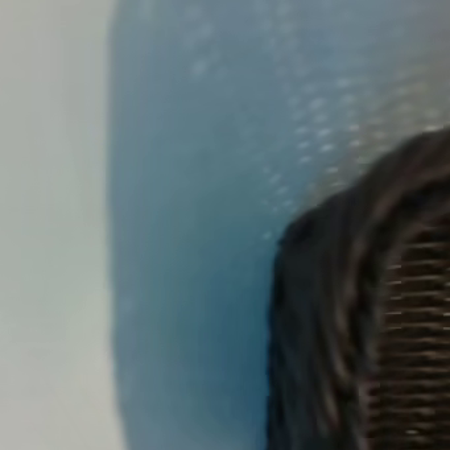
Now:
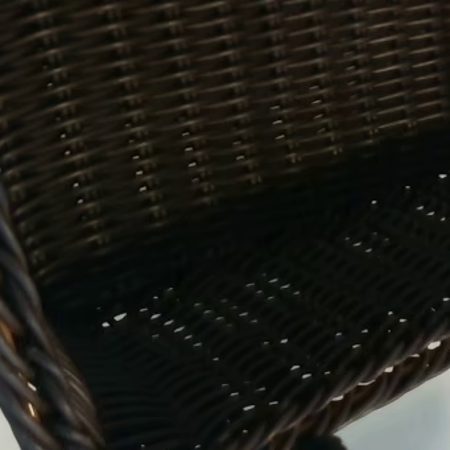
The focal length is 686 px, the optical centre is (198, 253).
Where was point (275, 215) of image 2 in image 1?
out of view
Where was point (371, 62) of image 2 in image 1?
out of view
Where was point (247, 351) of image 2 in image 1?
out of view
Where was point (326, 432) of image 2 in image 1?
out of view
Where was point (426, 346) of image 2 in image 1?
out of view
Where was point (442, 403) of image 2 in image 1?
out of view
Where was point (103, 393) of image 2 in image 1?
out of view
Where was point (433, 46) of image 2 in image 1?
out of view
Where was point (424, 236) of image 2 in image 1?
out of view
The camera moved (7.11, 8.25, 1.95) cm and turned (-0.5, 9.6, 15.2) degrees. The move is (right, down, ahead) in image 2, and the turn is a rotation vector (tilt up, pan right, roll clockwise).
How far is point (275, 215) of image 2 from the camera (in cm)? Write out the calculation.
Match in image 1: out of view, so can't triangulate
Depth by eye ≈ 27.8 cm
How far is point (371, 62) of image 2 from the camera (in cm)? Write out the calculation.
Match in image 1: out of view, so can't triangulate
Depth by eye ≈ 28.6 cm
